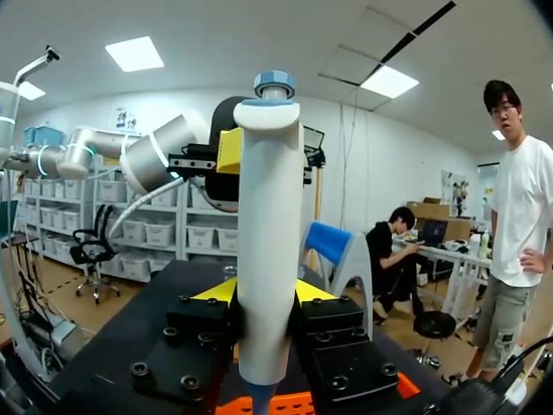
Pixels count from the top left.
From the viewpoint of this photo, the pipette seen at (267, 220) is 3.1 in away.
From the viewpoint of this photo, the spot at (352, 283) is 103.7 in away.
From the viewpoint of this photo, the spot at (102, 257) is 57.3 in away.
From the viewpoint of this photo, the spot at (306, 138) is 79.2 in away.
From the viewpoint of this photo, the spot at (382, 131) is 119.4 in away.
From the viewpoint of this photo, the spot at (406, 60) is 61.3 in away.
